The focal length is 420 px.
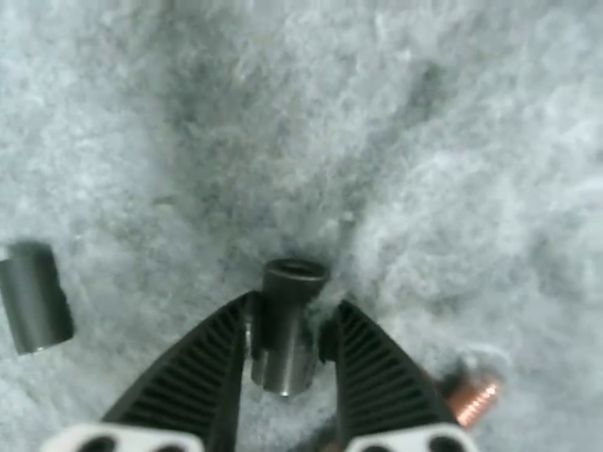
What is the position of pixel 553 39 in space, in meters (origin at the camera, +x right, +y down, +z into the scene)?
(0.054, -0.042, 0.096)

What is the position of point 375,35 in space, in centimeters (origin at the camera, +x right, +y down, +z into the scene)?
(1.6, -4.9, 11.0)

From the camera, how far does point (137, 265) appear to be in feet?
0.48

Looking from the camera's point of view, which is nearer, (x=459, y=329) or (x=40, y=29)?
(x=459, y=329)

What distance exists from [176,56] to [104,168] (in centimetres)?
4.7

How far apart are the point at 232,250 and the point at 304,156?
38 mm

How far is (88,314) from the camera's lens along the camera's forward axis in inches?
6.24

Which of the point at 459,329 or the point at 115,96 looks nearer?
the point at 459,329

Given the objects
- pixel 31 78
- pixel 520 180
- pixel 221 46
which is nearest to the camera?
pixel 520 180

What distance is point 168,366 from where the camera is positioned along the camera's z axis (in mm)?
95

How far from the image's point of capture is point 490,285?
0.352 feet

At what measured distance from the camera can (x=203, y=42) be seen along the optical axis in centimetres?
12.9

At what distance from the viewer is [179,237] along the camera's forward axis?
5.53 inches

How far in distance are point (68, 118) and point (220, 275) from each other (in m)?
0.08

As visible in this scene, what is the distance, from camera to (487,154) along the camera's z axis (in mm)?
104

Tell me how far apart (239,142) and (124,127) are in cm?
4.4

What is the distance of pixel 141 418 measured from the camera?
8.2 cm
